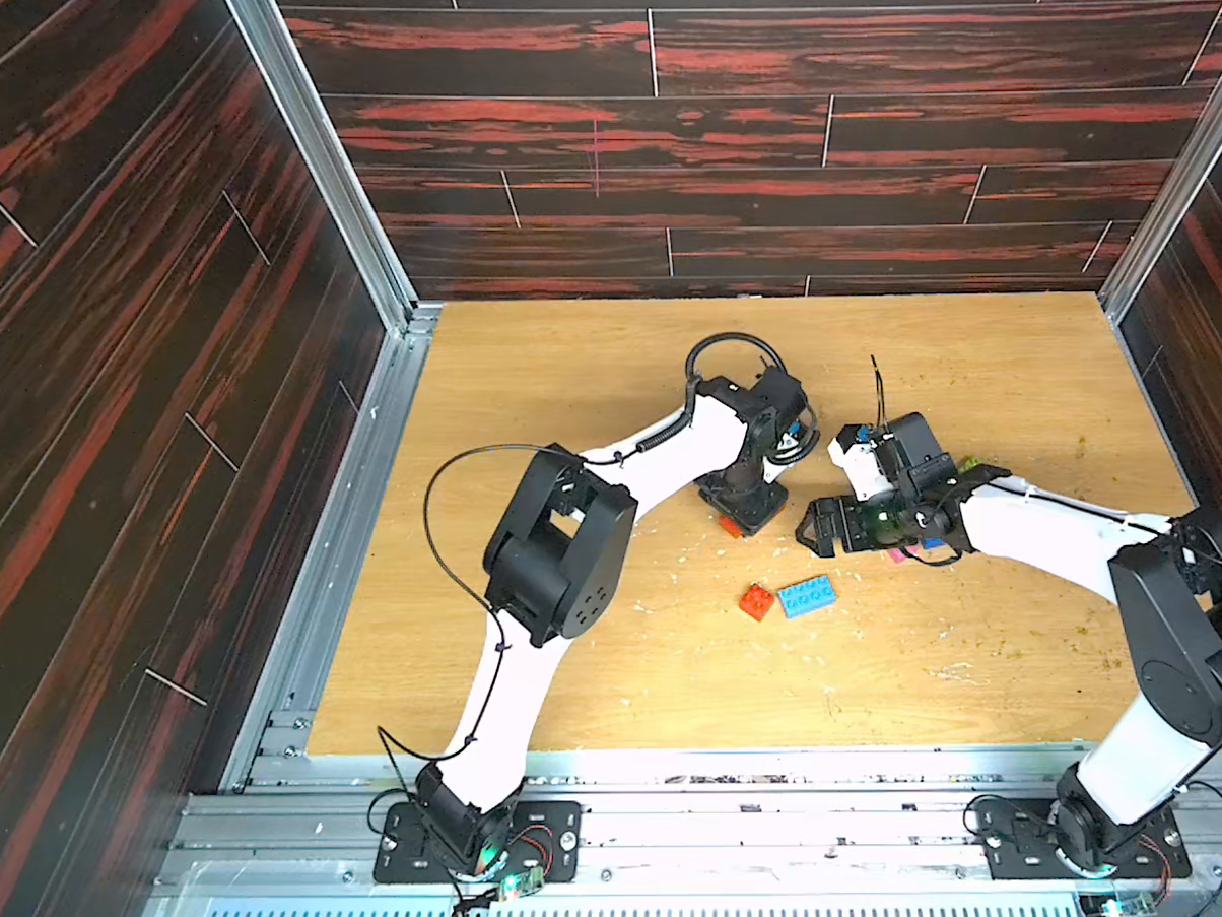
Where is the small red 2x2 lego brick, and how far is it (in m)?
(755, 600), 0.901 m
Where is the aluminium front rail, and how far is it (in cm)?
(672, 821), 77.0 cm
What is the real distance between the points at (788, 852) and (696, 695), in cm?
18.1
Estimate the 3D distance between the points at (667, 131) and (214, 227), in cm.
53.6
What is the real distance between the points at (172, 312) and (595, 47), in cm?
54.5
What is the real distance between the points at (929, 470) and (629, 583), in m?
0.406
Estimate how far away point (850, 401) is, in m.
1.109
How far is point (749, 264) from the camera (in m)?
1.184
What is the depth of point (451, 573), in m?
0.562
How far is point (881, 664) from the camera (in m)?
0.873
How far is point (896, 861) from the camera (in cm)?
74.1
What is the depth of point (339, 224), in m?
1.081
